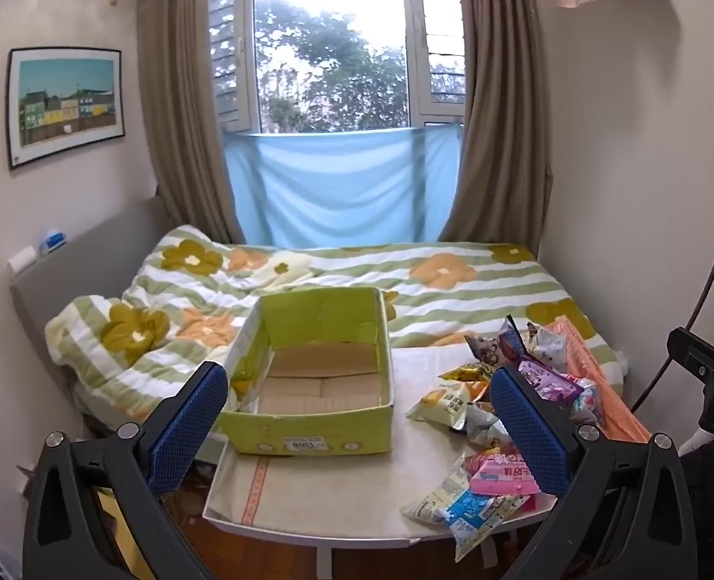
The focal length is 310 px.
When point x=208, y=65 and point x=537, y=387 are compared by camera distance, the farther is point x=208, y=65.
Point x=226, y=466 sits 0.39 m from the camera.
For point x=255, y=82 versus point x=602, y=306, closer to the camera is point x=602, y=306.
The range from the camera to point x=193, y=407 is 0.09 m.
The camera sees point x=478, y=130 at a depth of 1.29 m.
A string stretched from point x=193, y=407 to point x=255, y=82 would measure 1.85 m.
